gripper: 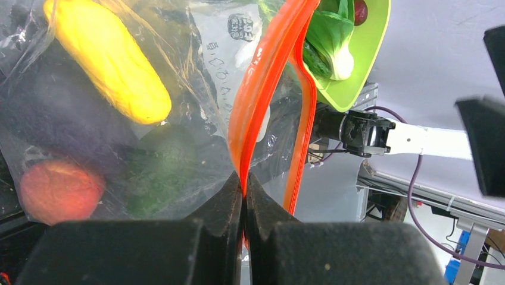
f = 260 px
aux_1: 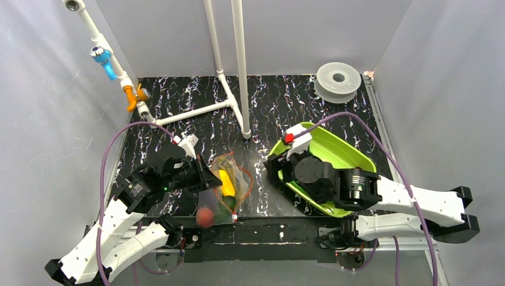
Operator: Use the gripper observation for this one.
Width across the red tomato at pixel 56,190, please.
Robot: ~70 mm
